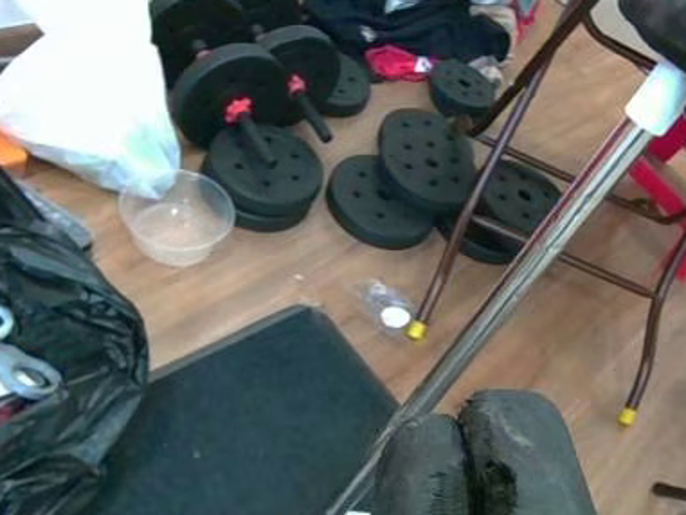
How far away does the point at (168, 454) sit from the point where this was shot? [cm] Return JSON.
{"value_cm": 88.5}
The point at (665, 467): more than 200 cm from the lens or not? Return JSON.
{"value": false}
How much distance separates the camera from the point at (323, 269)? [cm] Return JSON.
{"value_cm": 115.7}
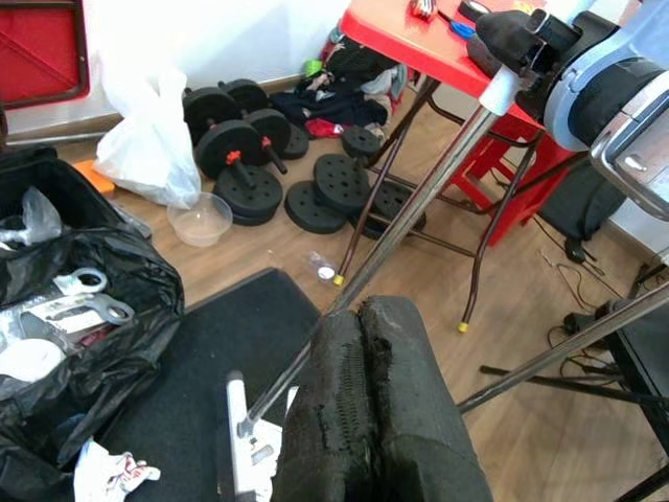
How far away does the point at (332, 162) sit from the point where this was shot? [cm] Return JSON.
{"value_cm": 138.8}
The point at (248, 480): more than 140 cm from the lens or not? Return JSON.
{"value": false}
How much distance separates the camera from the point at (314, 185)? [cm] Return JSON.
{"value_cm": 129.8}
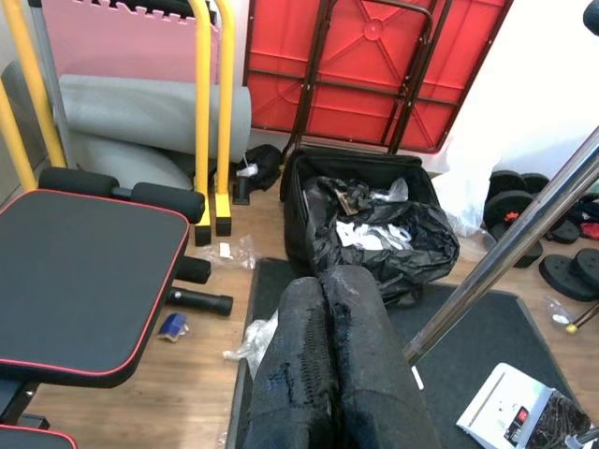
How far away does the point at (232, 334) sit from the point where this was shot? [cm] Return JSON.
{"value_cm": 97.2}
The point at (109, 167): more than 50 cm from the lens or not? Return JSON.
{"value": true}
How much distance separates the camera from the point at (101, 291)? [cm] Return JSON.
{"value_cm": 48.7}
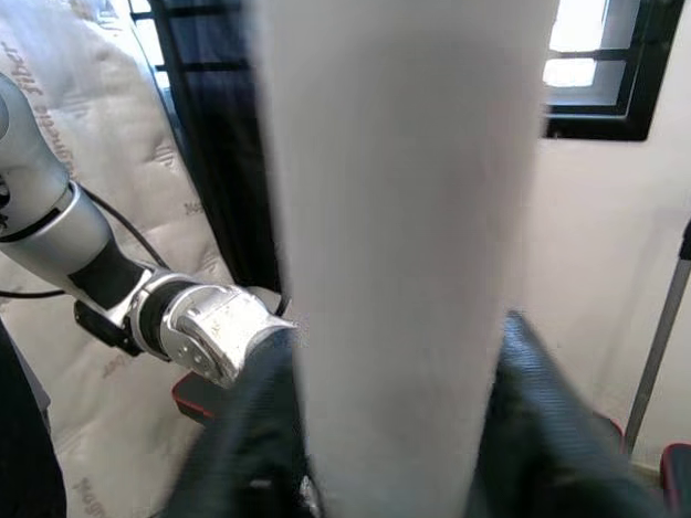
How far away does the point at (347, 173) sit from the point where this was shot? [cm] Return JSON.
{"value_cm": 5.0}
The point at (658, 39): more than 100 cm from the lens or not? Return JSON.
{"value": false}
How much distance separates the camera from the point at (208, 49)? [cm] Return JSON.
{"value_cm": 85.4}
